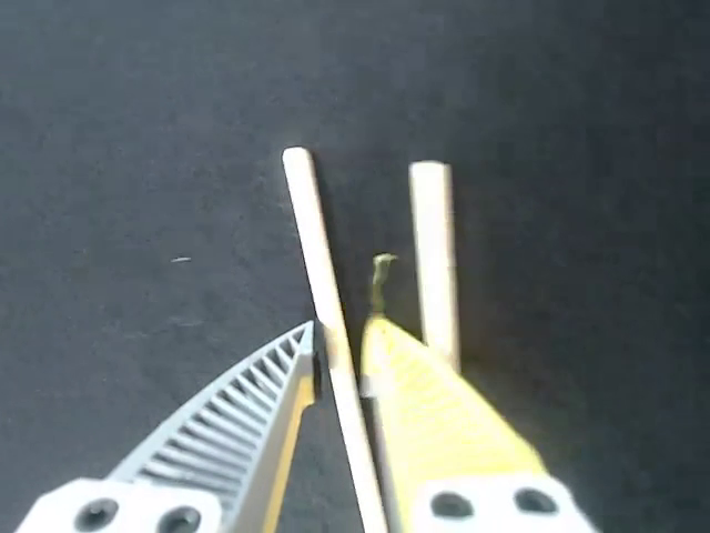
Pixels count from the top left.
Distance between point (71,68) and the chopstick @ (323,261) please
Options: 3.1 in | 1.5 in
3.1 in
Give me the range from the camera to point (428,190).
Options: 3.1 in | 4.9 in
4.9 in
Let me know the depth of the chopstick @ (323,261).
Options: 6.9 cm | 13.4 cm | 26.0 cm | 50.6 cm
13.4 cm
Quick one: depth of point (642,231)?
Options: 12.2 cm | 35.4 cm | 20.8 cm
12.2 cm
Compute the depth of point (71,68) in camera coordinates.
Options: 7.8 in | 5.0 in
5.0 in
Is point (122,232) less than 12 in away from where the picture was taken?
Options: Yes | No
Yes
